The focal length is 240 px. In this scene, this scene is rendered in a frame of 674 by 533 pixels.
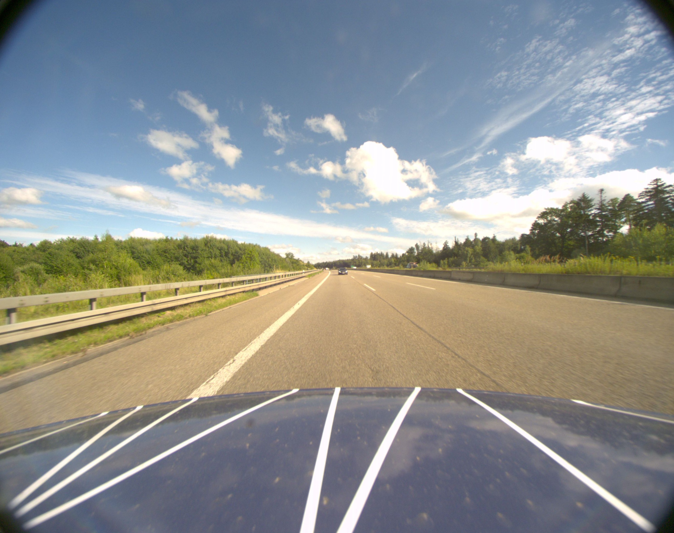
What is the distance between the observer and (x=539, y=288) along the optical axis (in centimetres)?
1241

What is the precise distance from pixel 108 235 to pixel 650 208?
364 ft

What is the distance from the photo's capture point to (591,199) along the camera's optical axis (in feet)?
217

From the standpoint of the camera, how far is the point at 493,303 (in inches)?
368

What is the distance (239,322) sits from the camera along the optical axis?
7.50 meters

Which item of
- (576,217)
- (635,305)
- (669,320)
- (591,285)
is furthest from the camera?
(576,217)

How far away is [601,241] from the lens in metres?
67.9

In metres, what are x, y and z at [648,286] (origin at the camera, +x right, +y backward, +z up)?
(10.75, -8.19, -0.59)

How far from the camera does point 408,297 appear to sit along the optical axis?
11.7 metres

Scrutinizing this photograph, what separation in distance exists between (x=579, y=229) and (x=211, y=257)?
354ft

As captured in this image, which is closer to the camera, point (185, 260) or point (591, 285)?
point (591, 285)

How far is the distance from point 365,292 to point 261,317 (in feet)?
25.9

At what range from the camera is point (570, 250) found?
72.2 metres

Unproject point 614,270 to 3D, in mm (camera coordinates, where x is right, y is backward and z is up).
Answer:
(11396, -9773, -57)

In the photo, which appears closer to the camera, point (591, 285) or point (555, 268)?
point (591, 285)

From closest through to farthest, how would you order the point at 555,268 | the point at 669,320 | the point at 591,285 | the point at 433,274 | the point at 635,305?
the point at 669,320 < the point at 635,305 < the point at 591,285 < the point at 555,268 < the point at 433,274

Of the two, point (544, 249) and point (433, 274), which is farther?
point (544, 249)

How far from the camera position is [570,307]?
320 inches

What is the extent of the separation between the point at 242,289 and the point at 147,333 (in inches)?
238

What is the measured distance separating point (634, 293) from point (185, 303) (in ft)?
52.4

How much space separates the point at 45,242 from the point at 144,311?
330 feet

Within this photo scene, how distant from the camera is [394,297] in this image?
467 inches

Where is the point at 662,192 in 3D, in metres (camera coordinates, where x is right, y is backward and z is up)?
(73.83, -53.83, 17.44)
